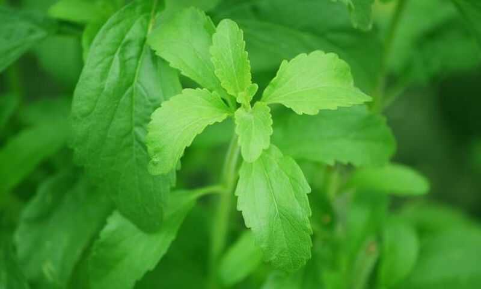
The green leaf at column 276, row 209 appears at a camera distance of 24.9 cm.
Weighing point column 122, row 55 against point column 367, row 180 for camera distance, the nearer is point column 122, row 55.
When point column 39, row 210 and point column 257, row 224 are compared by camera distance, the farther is point column 39, row 210.
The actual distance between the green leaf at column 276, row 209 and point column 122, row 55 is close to 6.4 cm.
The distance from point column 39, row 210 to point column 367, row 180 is 11.4 cm.
